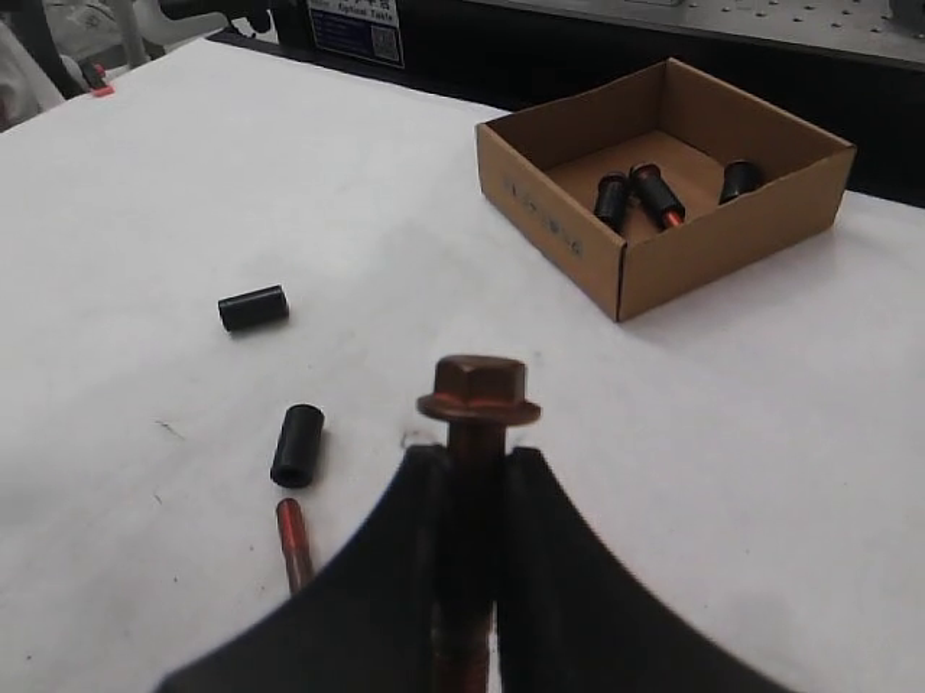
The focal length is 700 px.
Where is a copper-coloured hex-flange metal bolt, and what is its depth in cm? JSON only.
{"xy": [477, 396], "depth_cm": 10.9}
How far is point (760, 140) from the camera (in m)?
0.413
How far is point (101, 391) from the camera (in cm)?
36.0
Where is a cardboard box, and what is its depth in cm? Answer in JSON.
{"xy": [669, 114], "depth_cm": 47.3}
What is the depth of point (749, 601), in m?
0.250
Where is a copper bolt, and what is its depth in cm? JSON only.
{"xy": [294, 537], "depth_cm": 27.8}
